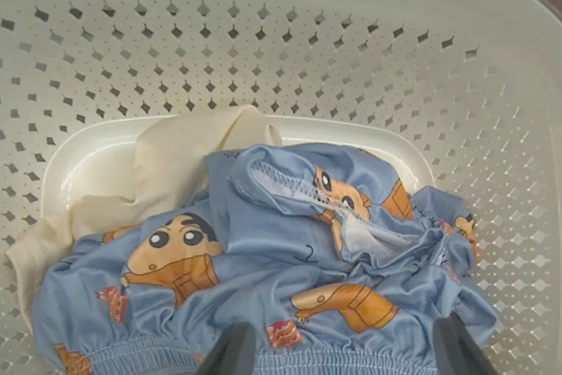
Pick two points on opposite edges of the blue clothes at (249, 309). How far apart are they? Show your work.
Physical size ≈ 20.2 cm
Opposite edges: (50, 361), (474, 251)
Size in the image = √((474 − 50)² + (361 − 251)²) = 438 px
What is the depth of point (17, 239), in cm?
19.8
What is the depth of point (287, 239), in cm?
16.9
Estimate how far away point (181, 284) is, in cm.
18.0
